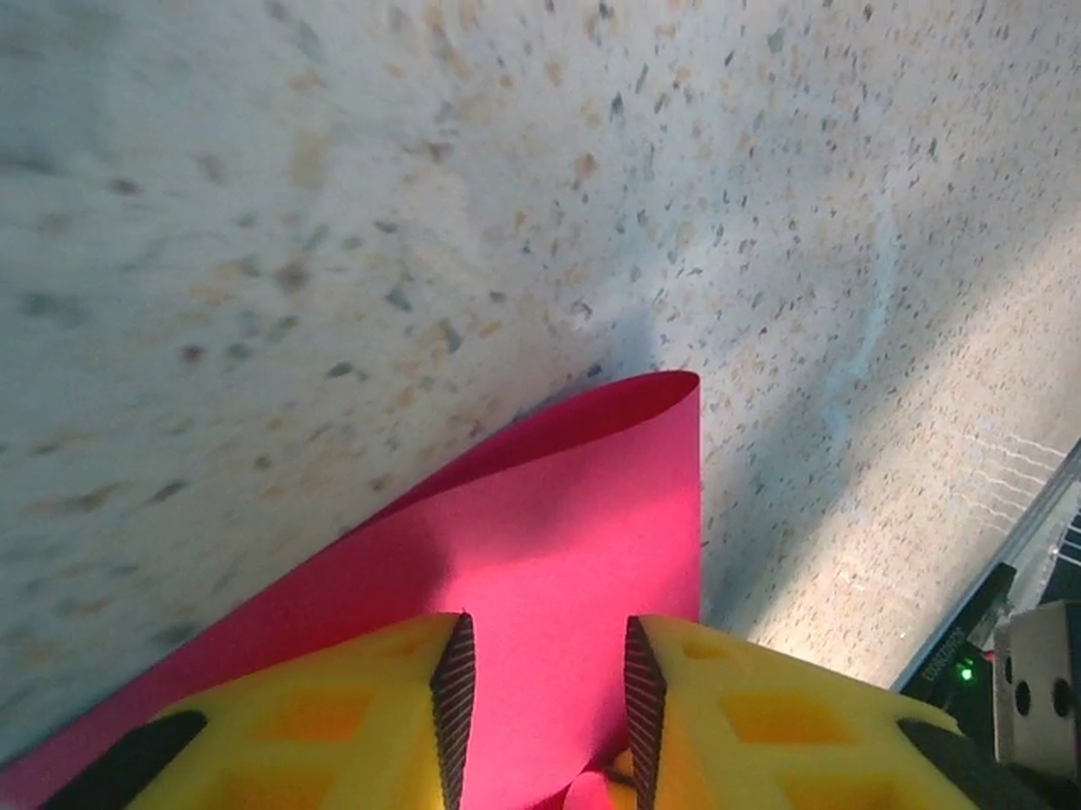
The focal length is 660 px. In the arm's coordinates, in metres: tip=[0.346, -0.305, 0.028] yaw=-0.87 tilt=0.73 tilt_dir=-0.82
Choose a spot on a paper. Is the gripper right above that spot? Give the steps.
Paper: at (559, 523)
Spot straight below the gripper: (495, 599)
Offset right in the picture ≈ 0.012 m
Offset up in the picture ≈ 0.010 m
Picture right, in the arm's axes = (cos(yaw), sin(yaw)) = (cos(-0.87), sin(-0.87)) = (0.645, -0.764)
Picture up, in the arm's axes = (-sin(yaw), cos(yaw)) = (0.764, 0.645)
Move = offset right × picture right + offset up × picture up = 0.012 × (0.645, -0.764) + 0.010 × (0.764, 0.645) = (0.015, -0.003) m
Goal = tip + move = (0.346, -0.305) + (0.015, -0.003) = (0.361, -0.308) m
Distance to move = √(0.015² + (-0.003)²) = 0.015 m
Lined up (within 0.02 m)? 0.015 < 0.02, so yes
